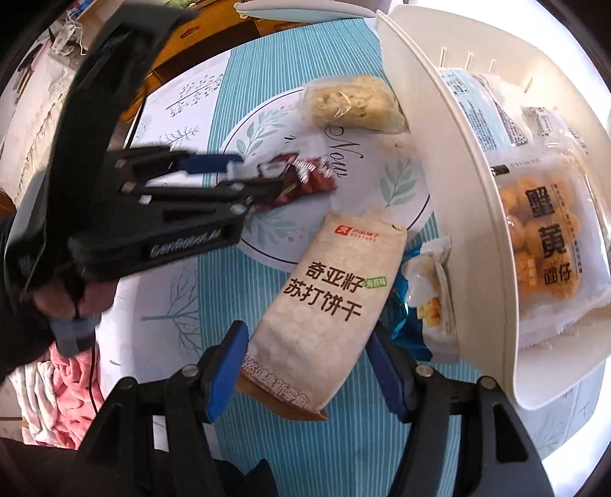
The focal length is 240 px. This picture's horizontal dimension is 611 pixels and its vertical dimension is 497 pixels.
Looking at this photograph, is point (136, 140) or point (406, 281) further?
point (136, 140)

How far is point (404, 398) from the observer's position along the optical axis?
0.07 m

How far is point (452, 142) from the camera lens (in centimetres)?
9.2

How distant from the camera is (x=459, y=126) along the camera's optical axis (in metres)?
0.08

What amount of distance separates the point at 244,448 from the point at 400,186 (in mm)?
255

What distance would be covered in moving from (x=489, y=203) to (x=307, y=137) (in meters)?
0.17

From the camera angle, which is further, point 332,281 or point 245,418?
point 245,418

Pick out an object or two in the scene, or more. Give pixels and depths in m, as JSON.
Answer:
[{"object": "white bin", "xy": [458, 191], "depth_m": 0.100}, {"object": "round leaf-print mat", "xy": [267, 126], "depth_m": 0.203}]

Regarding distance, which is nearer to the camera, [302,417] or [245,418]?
[302,417]

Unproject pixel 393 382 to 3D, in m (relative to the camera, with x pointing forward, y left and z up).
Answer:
(0.077, -0.033, -0.046)

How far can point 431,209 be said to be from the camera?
156 millimetres

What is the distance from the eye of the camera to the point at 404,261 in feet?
0.43

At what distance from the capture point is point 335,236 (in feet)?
0.47

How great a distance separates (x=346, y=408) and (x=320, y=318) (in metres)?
0.08

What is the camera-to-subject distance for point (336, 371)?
4.13 inches

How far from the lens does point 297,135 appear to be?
19.3 centimetres

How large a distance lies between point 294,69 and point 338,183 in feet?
0.61

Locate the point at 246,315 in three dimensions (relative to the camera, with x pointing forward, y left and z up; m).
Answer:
(0.172, 0.046, -0.040)
